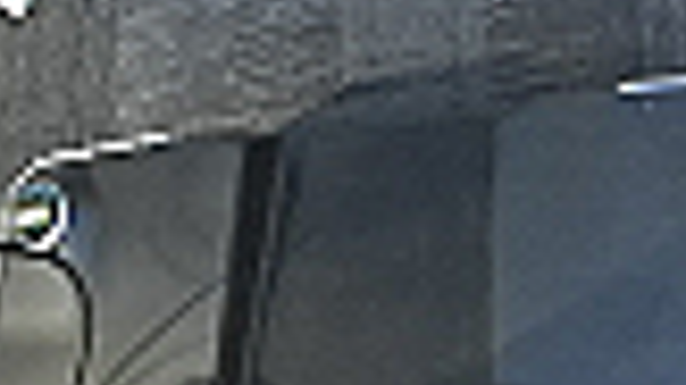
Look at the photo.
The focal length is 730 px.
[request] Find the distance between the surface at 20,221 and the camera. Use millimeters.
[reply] About 592 mm.
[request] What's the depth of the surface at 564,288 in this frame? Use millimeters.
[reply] About 393 mm.
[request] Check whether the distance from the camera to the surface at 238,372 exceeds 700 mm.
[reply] Nope.
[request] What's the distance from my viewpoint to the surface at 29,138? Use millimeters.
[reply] About 1014 mm.
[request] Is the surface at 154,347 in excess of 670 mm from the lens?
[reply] Nope.
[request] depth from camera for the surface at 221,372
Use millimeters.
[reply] About 482 mm.
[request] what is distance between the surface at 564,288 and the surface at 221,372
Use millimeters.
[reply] About 230 mm.
